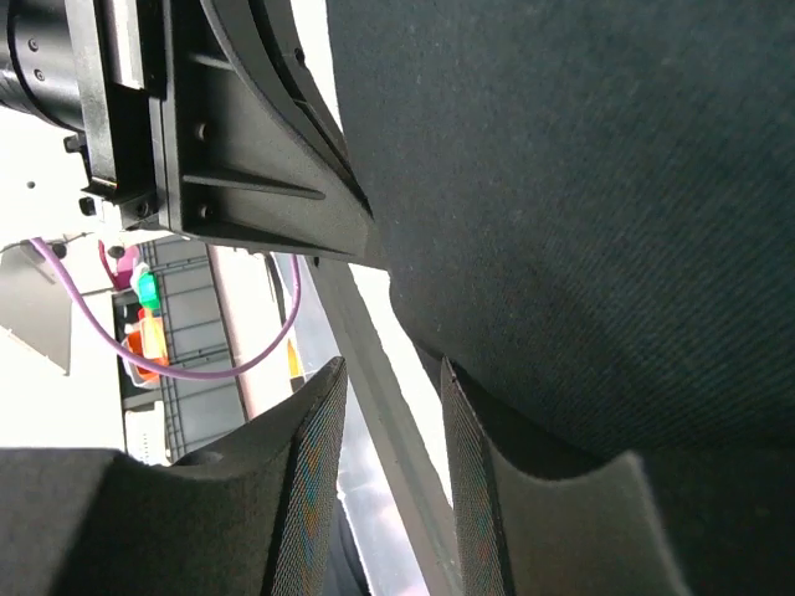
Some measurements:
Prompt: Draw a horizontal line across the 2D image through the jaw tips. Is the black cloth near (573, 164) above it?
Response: yes

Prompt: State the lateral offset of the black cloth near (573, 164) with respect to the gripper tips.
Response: right 0.031 m

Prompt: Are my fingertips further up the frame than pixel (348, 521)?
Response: yes

